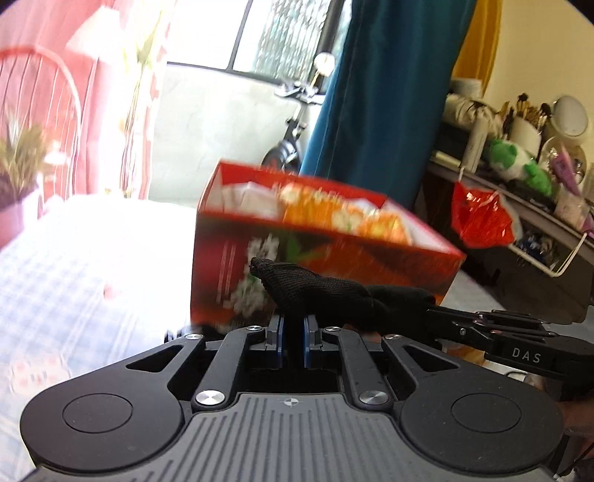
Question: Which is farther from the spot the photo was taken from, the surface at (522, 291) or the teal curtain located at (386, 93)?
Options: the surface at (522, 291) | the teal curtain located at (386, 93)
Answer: the surface at (522, 291)

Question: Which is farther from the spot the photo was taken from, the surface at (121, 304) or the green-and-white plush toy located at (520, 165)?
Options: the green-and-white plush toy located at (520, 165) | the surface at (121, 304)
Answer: the green-and-white plush toy located at (520, 165)

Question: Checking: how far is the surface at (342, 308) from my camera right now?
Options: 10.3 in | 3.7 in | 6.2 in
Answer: 6.2 in

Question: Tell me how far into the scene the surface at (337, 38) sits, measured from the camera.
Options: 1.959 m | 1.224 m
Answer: 1.959 m

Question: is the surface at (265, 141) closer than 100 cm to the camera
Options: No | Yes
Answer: No

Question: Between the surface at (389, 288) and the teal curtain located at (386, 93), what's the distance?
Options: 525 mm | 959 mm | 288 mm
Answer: 525 mm

